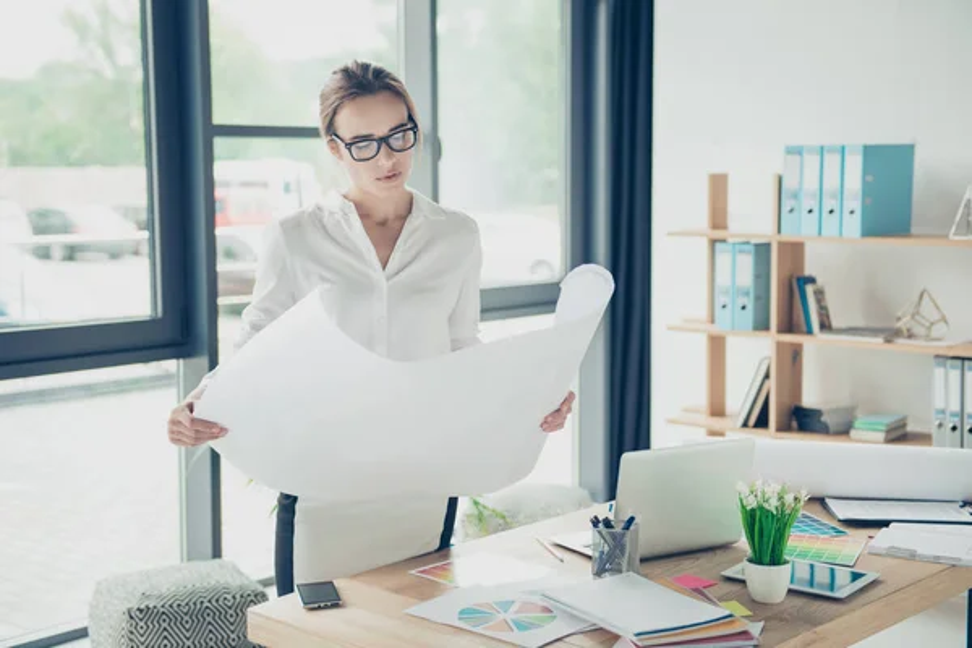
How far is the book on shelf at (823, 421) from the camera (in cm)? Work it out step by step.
Edge pixels: (791, 418), (855, 418)
Physical size parallel to the image plane: about 20.5 cm
Size in the image = 855 - 791 = 64 px
Focal length: about 1290 px
Distance = focal length * physical size / size in the image = 1290 * 20.5 / 64 = 413.2 cm
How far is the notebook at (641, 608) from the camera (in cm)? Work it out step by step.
Edge pixels: (544, 592), (739, 621)
Physical size parallel to the image plane: about 31.3 cm
Size in the image = sqrt((739 - 544)^2 + (621 - 592)^2) = 197 px
Distance = focal length * physical size / size in the image = 1290 * 31.3 / 197 = 205.0 cm
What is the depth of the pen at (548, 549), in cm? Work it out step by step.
Edge pixels: (536, 538), (564, 561)
Physical size parallel to the image plane: about 7.0 cm
Size in the image = sqrt((564 - 536)^2 + (561 - 538)^2) = 36 px
Distance = focal length * physical size / size in the image = 1290 * 7.0 / 36 = 250.8 cm
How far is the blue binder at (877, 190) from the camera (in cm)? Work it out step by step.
Edge pixels: (877, 144), (877, 236)
Physical size parallel to the image plane: about 28.4 cm
Size in the image = 236 - 144 = 92 px
Distance = focal length * physical size / size in the image = 1290 * 28.4 / 92 = 398.2 cm
